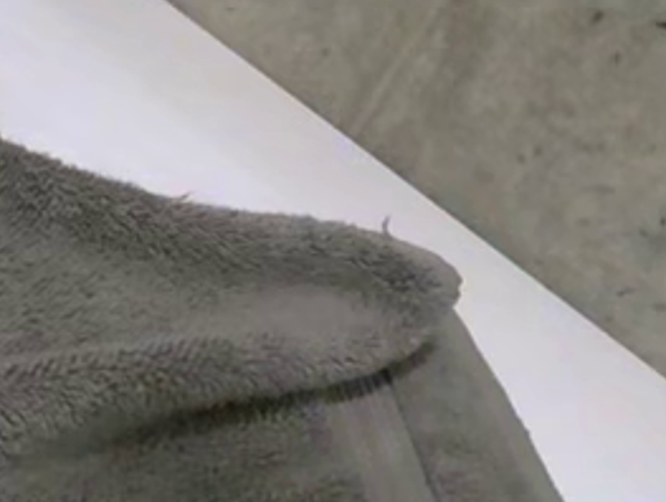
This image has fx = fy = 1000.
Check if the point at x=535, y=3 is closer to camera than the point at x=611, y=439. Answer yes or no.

no

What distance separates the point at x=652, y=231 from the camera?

The distance from the camera to the point at x=652, y=231 is 0.609 m.

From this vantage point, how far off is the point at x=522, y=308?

Along the camera's viewing axis, the point at x=522, y=308 is 0.584 m out.

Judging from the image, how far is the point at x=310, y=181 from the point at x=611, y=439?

Measured point to point, the point at x=310, y=181 and the point at x=611, y=439 are 0.228 m apart.

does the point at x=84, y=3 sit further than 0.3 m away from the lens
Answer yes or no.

yes

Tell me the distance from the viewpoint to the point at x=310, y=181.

Looking through the camera, the point at x=310, y=181 is about 0.599 m away.

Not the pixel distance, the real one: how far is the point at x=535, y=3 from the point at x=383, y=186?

The estimated distance from the point at x=383, y=186 to the point at x=535, y=3 is 0.145 m.

